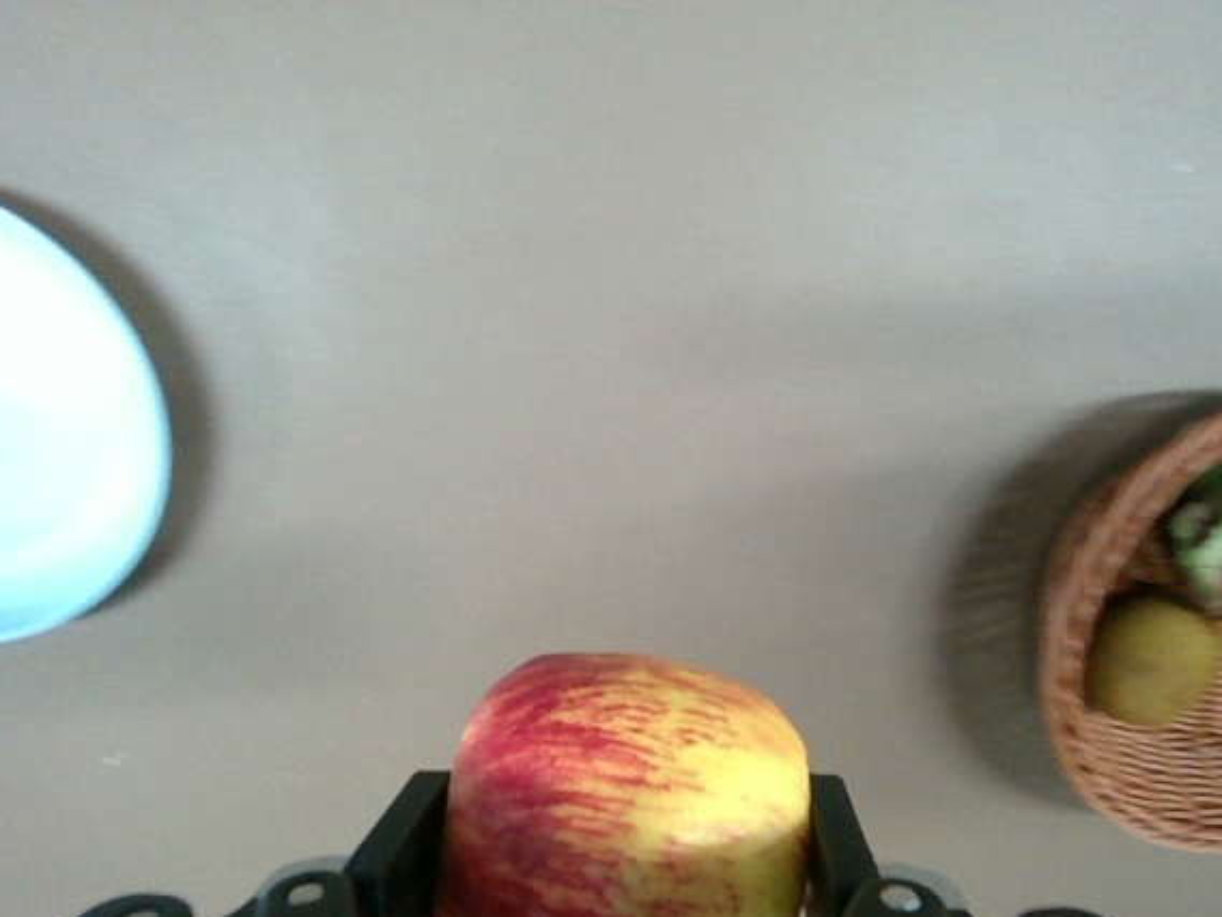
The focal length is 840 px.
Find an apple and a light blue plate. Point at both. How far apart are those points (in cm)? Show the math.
Apple: pixel (620, 877), depth ~ 11.3 cm
Light blue plate: pixel (76, 418), depth ~ 36.7 cm
Offset across the image ~ 27.6 cm
Depth offset = 36.7 - 11.3 = 25.4 cm
Distance = sqrt(offset across the image**2 + depth offset**2) = sqrt(27.6**2 + 25.4**2) = 37.5 cm
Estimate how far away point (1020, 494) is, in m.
0.431
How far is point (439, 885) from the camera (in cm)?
13.3
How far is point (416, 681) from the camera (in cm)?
42.3
